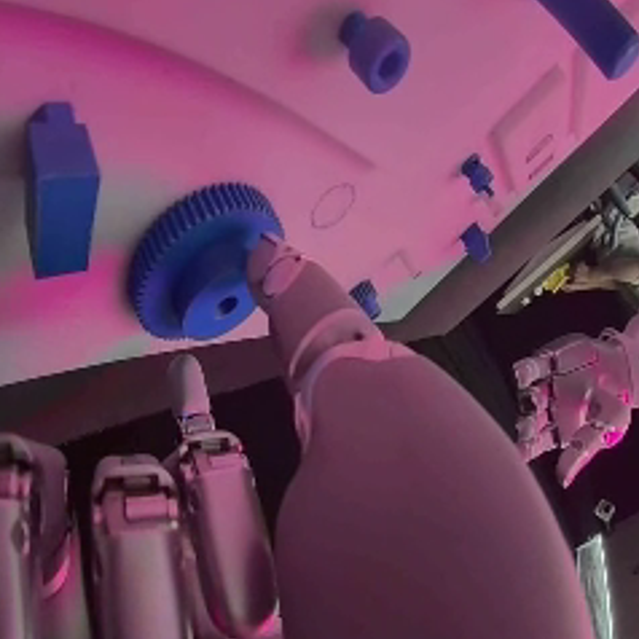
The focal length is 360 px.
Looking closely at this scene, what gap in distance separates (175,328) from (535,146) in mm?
238

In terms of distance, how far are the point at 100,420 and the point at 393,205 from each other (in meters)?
0.198

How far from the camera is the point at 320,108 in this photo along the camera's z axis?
0.337ft

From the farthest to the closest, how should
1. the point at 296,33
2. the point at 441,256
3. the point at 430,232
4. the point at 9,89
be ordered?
the point at 441,256 > the point at 430,232 > the point at 296,33 > the point at 9,89

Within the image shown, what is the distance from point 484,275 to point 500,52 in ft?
1.300

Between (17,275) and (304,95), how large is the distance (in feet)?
0.303

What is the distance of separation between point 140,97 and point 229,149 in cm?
3.3

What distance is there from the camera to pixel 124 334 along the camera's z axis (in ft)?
0.471

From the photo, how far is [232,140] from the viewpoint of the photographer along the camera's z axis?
10.6cm

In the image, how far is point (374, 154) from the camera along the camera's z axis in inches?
5.22

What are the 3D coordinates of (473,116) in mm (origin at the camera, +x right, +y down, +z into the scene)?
(78, -85, 170)

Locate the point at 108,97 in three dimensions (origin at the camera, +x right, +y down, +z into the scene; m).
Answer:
(-0.048, -0.044, 0.073)

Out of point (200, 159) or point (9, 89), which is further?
point (200, 159)

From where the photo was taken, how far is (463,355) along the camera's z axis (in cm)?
187.7

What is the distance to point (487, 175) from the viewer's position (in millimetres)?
200

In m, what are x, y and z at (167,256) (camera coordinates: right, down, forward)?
(-0.047, -0.017, 0.108)

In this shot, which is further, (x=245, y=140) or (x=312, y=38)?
(x=245, y=140)

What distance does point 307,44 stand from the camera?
82mm

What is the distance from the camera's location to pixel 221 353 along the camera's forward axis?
0.214 metres

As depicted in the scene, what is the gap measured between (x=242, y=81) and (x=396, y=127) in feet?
0.213

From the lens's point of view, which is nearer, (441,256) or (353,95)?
(353,95)

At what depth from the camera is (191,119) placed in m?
0.092

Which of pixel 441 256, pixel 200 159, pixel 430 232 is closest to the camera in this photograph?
pixel 200 159
